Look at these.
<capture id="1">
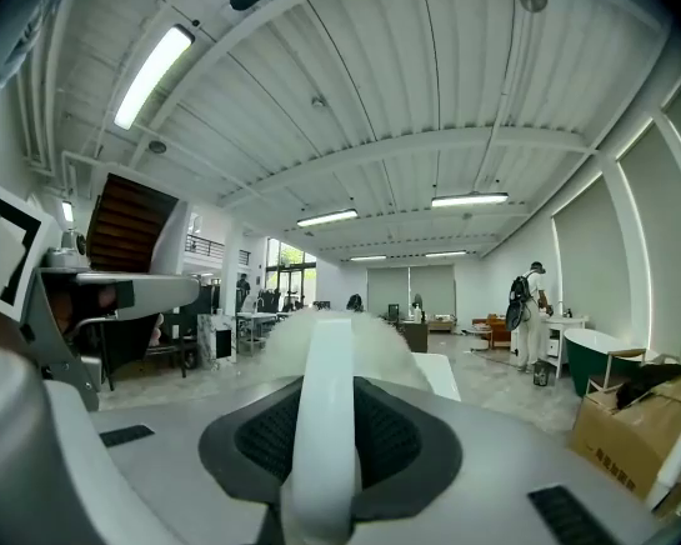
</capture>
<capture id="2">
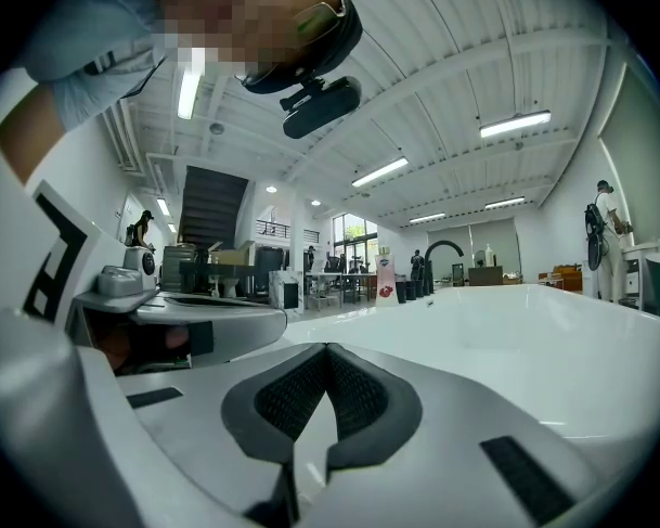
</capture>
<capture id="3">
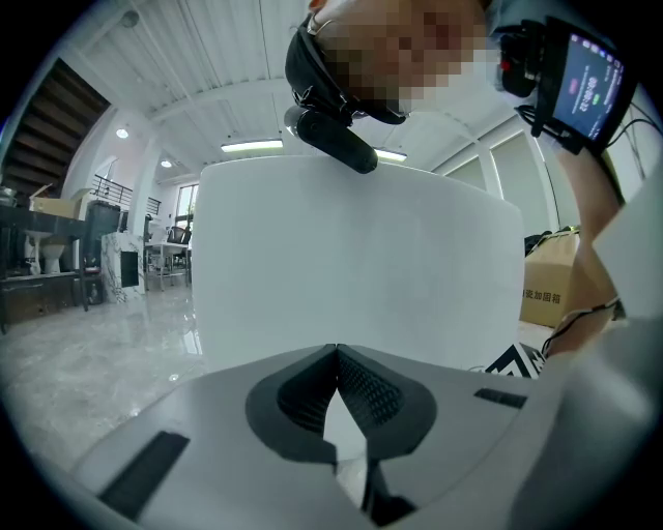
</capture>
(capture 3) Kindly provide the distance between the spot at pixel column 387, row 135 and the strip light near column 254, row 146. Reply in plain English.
That's roughly 8.1 ft.

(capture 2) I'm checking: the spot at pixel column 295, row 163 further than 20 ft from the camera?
no

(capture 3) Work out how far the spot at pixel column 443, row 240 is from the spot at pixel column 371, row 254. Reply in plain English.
Approximately 0.4 ft.

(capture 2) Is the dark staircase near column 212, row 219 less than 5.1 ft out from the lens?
no

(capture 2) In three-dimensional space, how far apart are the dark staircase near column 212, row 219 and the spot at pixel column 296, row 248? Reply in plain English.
Best guess: 7.5 ft.

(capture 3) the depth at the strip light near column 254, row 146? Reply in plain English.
Roughly 7.3 ft.

